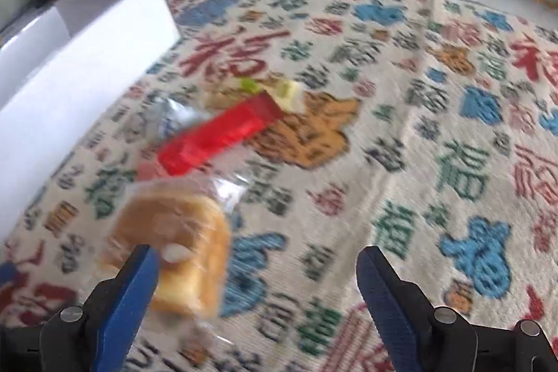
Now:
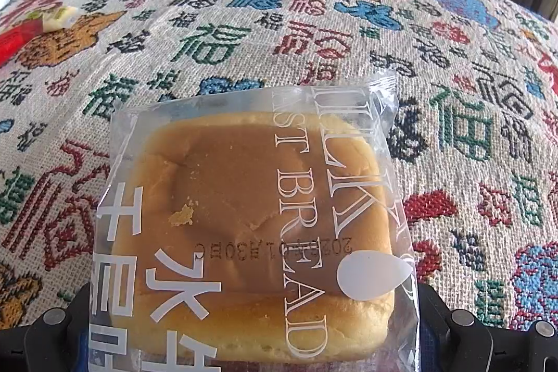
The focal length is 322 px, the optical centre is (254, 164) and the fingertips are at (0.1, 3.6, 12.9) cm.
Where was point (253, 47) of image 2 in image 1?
[498, 182]
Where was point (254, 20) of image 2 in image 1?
[489, 140]
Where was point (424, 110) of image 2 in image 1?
out of view
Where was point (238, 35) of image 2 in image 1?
[480, 161]
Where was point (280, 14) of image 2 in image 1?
[506, 134]
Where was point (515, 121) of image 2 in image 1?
out of view
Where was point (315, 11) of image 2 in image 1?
[528, 128]
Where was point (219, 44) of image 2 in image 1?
[471, 173]
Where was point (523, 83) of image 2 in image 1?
out of view
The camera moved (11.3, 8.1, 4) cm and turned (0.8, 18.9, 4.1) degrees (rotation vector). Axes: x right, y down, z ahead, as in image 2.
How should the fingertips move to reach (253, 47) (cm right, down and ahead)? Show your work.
Same point in image 1: (498, 182)
Lens distortion: significant, but it mostly cancels in the depth
Without the rotation = (498, 182) rotated by (-0.8, -18.9, -4.1) degrees = (361, 172)
Disparity in y = 172 - 47 = 125 px
Pixels from centre = 172 - 164 = 8 px
Depth = (focal length · move down - pixels from centre · move ahead) / disparity = (322 · 8.1 - 8 · 4) / 125 = (2608.2 - 32) / 125 = 2576.2 / 125 = 20.6 cm
Right of the camera ≈ 0.0 cm
Down from the camera ≈ -7.9 cm
From the fingertips = (right, down, depth) - fingertips = (0.0, -7.9, 20.6) - (0.1, 3.6, 12.9) = (-0.1, -11.5, 7.7) cm
Would the fingertips close on that exact spot? no
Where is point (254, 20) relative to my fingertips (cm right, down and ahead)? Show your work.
Same point in image 1: (489, 140)
Lens distortion: significant, but it mostly cancels in the depth
Without the rotation = (489, 140) rotated by (-0.8, -18.9, -4.1) degrees = (352, 137)
Disparity in y = 137 - 20 = 117 px
Pixels from centre = 137 - 164 = -27 px
Depth = (focal length · move down - pixels from centre · move ahead) / disparity = (322 · 8.1 - (-27) · 4) / 117 = (2608.2 - (-108)) / 117 = 2716.2 / 117 = 23.2 cm
Right of the camera ≈ 0.0 cm
Down from the camera ≈ -11.2 cm
From the fingertips = (right, down, depth) - fingertips = (0.0, -11.2, 23.2) - (0.1, 3.6, 12.9) = (-0.1, -14.8, 10.3) cm
Would the fingertips close on that exact spot? no
